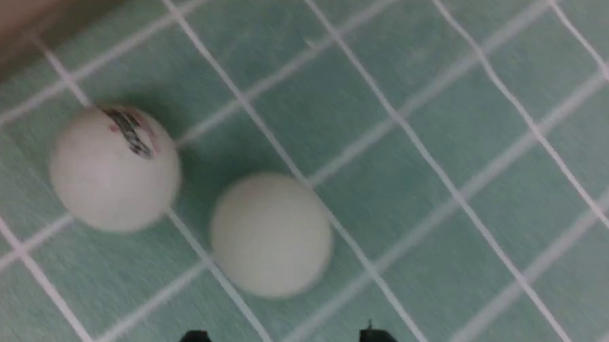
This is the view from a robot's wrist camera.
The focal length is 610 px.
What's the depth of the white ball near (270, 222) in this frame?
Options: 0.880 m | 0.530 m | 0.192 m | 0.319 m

0.192 m

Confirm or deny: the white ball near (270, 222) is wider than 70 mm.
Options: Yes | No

No

